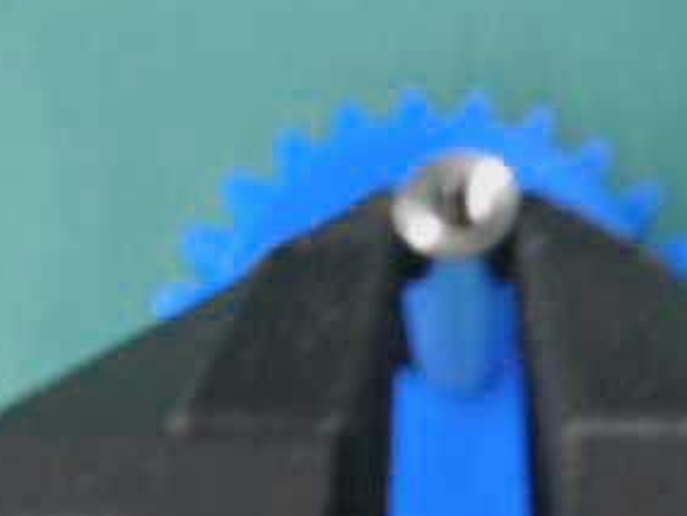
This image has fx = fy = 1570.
### i need the depth for the spot at (155, 343)
Maybe 11.4 cm.

### From where the camera is, is the spot at (471, 382) the more distant one compared to the spot at (345, 1)?
No.

### What distance separates the spot at (155, 343) from the spot at (471, 382)?
Straight line: 8.1 cm.

### depth check: the spot at (278, 288) beyond the spot at (495, 266)?
No.

### How far do you reckon the spot at (495, 266) is from the spot at (278, 288)?
About 3.8 cm, straight-line.

### Range to the spot at (160, 102)?
Estimated at 26.6 cm.

### how far away is the spot at (637, 100) from the camera in this shot
Maybe 26.1 cm.

